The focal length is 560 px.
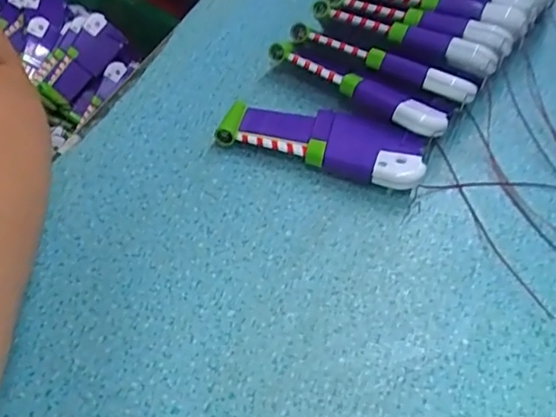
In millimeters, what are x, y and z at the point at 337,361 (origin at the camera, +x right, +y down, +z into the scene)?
(28, 72, 267)

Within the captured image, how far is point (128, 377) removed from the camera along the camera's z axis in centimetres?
26.0

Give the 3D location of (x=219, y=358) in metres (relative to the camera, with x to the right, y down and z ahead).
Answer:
(-0.028, 0.071, 0.265)

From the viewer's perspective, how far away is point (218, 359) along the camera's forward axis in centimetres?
26.5

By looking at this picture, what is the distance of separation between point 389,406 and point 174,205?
0.155m

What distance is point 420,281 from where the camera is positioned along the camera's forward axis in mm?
292

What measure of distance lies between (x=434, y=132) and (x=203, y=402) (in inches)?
7.50

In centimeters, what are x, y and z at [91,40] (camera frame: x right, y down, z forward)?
(-23.8, -21.4, 72.2)

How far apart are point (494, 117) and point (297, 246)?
166 mm

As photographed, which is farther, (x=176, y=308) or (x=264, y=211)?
(x=264, y=211)

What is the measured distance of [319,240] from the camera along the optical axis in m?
0.305

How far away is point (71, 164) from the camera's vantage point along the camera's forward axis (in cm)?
33.2

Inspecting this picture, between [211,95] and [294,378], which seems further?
[211,95]

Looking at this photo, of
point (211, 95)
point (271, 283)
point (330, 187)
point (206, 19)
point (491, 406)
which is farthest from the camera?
point (206, 19)

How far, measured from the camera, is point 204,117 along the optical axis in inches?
14.09

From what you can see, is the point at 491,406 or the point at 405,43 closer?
the point at 491,406

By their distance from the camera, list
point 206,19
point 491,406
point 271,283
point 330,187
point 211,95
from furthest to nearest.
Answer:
point 206,19 > point 211,95 > point 330,187 > point 271,283 > point 491,406

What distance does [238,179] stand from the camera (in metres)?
0.328

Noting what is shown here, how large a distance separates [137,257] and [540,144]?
0.253 metres

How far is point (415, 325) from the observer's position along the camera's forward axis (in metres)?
0.278

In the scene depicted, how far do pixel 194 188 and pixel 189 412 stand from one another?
4.94 inches

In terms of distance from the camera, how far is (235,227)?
0.307 metres

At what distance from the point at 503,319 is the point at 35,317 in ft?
0.758
